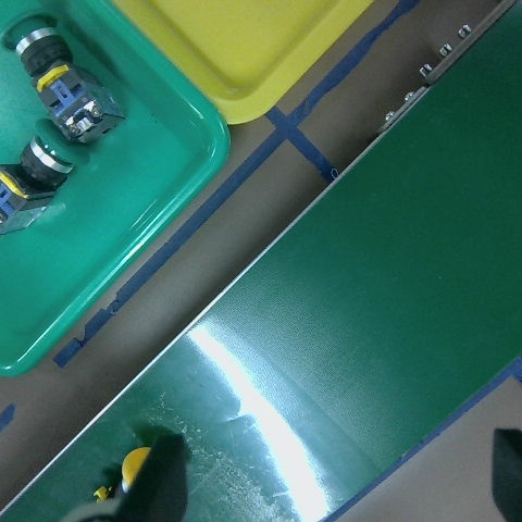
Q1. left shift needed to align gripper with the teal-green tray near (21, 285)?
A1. yes

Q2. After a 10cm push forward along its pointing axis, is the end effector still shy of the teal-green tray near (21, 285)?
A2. yes

